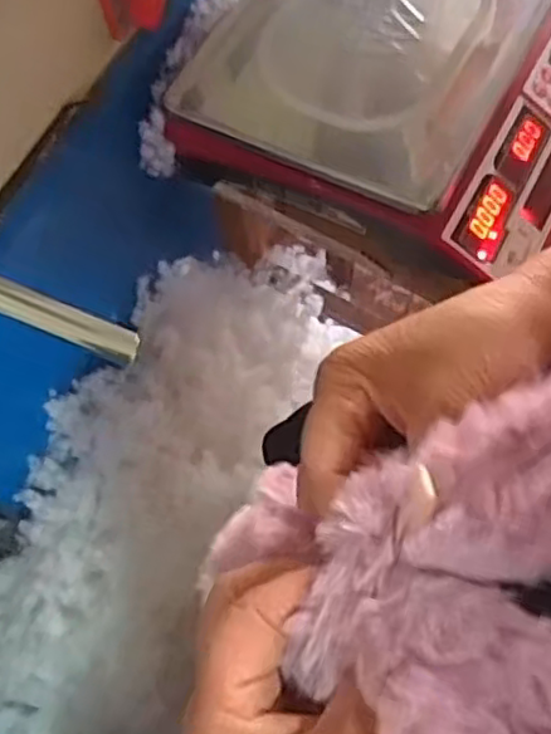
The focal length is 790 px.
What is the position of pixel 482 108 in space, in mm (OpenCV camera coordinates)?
(171, -212, 634)

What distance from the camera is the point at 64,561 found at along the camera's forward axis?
0.638 meters

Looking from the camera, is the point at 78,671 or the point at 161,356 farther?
the point at 161,356

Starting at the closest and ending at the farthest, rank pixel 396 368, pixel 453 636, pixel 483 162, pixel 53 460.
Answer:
1. pixel 453 636
2. pixel 396 368
3. pixel 483 162
4. pixel 53 460

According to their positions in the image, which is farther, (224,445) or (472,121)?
(224,445)

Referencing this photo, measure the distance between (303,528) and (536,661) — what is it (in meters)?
0.125

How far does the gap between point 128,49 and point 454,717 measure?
54.1cm

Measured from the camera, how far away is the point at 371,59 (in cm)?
61.7

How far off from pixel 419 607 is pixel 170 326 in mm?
553

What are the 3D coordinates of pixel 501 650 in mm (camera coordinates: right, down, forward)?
(61, 76, 202)

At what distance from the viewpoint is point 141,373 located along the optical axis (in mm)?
714

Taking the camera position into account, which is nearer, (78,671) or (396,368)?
(396,368)

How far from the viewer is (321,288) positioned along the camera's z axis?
2.708 feet

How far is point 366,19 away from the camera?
0.624 meters

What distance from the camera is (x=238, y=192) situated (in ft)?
2.255

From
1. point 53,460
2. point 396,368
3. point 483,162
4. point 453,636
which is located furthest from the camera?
point 53,460

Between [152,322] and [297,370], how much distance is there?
15.0 cm

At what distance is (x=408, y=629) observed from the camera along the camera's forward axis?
219 millimetres

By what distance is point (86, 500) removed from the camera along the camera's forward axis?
0.671m

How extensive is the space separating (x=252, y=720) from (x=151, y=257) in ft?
2.344

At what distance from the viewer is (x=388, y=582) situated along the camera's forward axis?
23.8cm

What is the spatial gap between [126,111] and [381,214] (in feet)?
0.761

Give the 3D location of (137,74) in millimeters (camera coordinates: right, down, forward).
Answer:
(-102, -224, 629)
